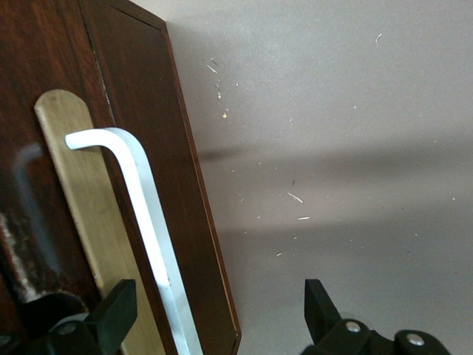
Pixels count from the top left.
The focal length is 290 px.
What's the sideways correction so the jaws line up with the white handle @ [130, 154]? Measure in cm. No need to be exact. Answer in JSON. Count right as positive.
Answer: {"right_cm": -4}
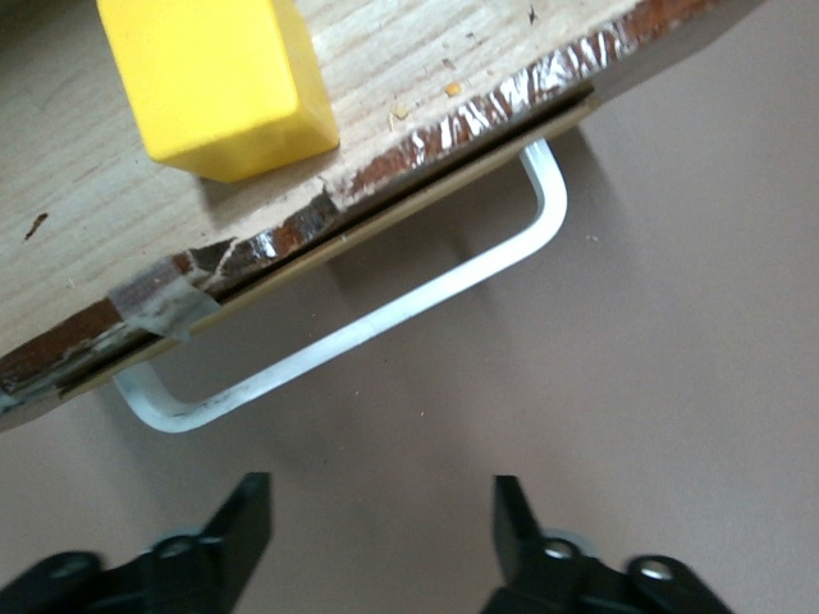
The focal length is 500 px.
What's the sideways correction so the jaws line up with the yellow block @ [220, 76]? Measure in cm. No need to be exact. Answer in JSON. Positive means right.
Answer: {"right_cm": -5}
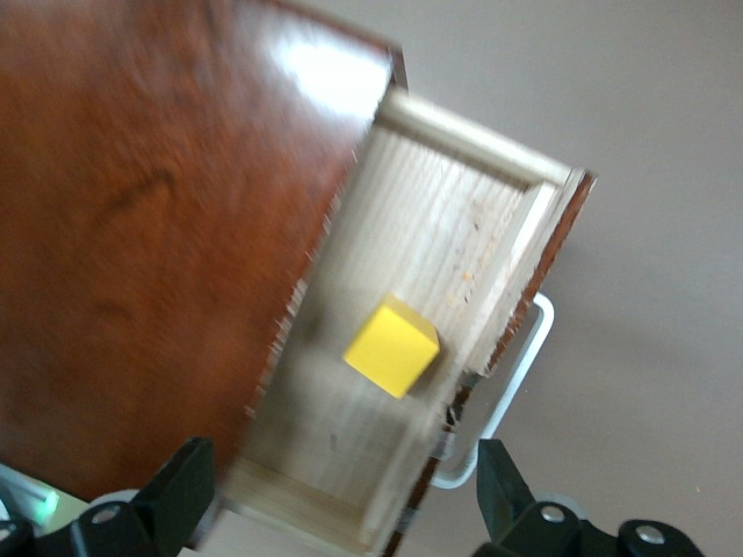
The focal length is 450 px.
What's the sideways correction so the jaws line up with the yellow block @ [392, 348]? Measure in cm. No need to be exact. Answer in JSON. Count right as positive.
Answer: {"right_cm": 2}
